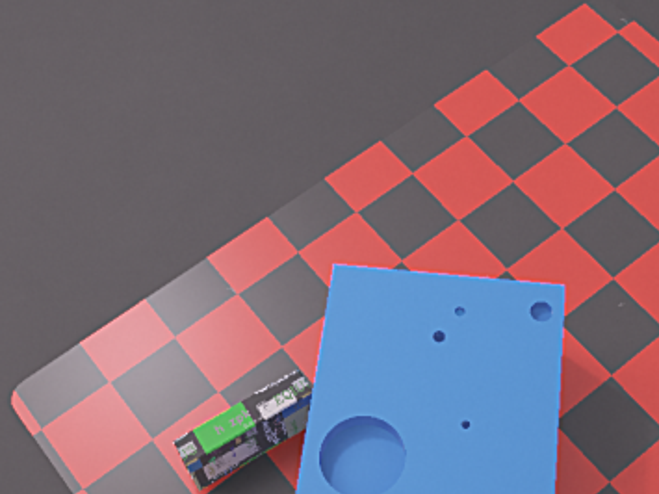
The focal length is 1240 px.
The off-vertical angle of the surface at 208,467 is 0 deg.
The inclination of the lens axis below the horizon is 60 deg.
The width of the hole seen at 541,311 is 1.2 cm.
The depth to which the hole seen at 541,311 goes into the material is 0.6 cm.
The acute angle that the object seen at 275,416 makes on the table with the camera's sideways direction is 31 deg.
